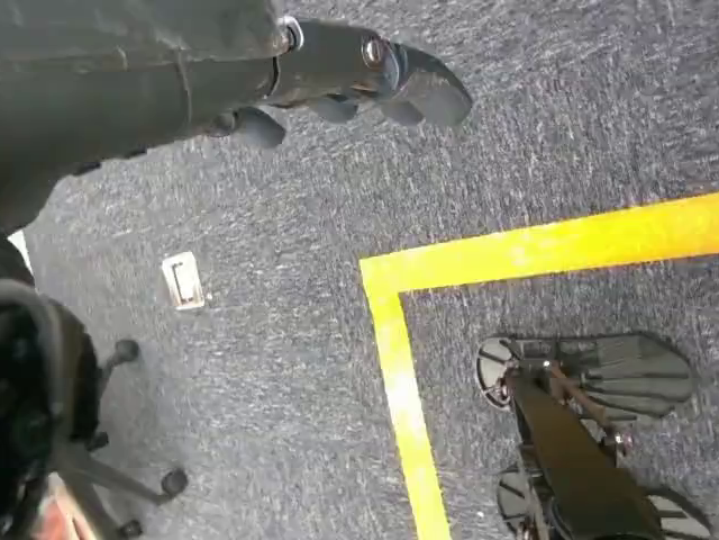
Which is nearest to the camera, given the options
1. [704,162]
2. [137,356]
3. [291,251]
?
[704,162]

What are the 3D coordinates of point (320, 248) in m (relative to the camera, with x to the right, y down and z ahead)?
(-0.054, -0.030, 0.666)

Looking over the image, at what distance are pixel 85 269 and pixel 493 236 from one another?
2.903ft

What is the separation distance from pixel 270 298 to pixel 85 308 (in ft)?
1.842

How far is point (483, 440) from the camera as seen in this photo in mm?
572

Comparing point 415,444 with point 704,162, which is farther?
point 415,444

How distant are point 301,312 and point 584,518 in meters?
0.494

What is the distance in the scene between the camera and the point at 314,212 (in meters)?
0.663

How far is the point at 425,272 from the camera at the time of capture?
1.915ft

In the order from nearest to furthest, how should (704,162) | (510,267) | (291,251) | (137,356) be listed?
(704,162), (510,267), (291,251), (137,356)

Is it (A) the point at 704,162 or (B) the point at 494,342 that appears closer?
(A) the point at 704,162

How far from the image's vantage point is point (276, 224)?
0.704 metres

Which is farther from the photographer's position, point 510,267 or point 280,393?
point 280,393

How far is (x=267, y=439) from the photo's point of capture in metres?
0.778

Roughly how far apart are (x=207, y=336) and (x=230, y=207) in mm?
235

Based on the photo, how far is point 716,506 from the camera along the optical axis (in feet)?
1.486

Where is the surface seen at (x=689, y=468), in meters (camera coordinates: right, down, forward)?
(0.316, 0.191, 0.460)

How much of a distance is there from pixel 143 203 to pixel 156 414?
41.7 cm

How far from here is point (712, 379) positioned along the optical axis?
439 millimetres

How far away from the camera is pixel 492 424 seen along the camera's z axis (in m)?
0.563

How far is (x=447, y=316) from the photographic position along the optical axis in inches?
22.65

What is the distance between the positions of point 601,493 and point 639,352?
0.227 m

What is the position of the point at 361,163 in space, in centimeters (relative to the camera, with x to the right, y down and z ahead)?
(0.2, -13.4, 60.8)
